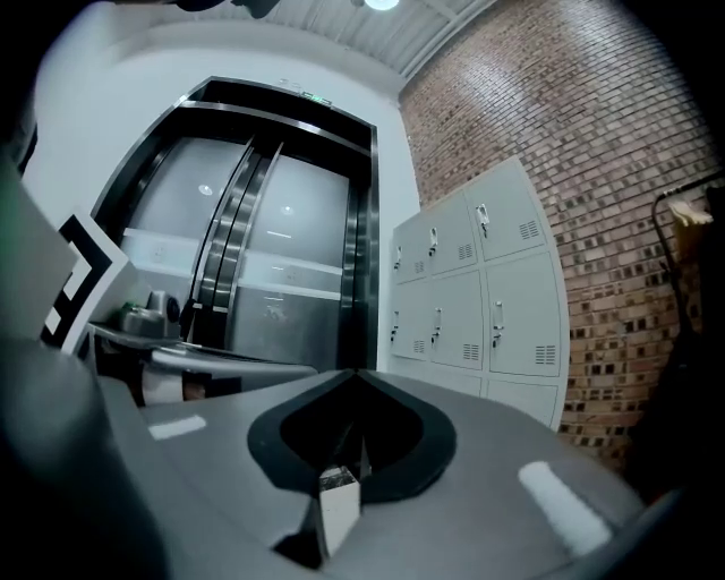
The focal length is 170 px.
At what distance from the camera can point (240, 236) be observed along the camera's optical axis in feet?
2.99

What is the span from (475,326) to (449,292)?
20.4 centimetres

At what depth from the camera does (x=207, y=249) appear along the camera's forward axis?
31.15 inches

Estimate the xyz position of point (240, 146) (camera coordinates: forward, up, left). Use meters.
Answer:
(0.953, 1.120, 0.965)

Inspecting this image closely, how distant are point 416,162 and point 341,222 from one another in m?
1.27

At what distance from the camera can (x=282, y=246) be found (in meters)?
1.06

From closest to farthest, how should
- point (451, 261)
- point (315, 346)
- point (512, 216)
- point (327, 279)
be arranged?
point (512, 216) → point (451, 261) → point (315, 346) → point (327, 279)

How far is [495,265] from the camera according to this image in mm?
588

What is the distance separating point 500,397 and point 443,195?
1.52 m

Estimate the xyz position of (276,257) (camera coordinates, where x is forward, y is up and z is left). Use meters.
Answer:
(1.031, 0.193, 0.551)

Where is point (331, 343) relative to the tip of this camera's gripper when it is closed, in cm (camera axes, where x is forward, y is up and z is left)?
(99.7, -32.4, 20.0)

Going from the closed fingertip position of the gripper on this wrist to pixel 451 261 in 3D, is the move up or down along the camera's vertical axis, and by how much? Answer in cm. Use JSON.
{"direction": "up", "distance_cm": 18.3}

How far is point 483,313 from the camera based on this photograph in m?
0.61

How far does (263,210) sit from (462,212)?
48.45 inches

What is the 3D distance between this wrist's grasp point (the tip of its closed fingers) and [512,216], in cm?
82.0

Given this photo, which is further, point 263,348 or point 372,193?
point 372,193

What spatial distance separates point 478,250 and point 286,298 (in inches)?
42.38

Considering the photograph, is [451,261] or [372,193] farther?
[372,193]

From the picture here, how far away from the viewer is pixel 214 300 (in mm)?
788

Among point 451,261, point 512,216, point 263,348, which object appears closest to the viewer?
point 512,216

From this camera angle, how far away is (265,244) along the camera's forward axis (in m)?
1.01

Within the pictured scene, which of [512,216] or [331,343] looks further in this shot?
[331,343]

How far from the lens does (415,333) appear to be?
2.978 ft

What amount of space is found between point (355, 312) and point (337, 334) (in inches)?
7.88

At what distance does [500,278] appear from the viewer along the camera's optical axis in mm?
567

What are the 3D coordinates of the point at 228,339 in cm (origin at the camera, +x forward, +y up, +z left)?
(80.0, -29.2, 75.6)

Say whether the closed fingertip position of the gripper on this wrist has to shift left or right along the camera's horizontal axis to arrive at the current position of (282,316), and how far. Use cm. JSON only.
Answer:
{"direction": "left", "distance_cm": 48.3}
